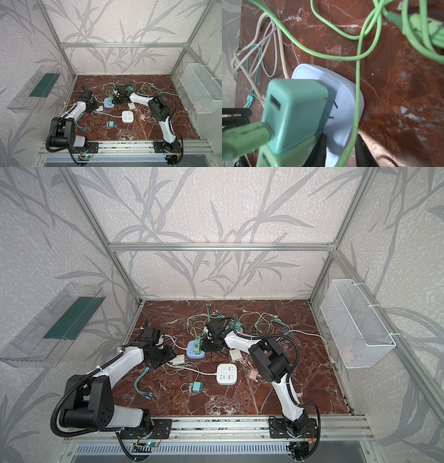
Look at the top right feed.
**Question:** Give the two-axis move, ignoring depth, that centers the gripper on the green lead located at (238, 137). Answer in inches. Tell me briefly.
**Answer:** 1.9 in left and 1.8 in up.

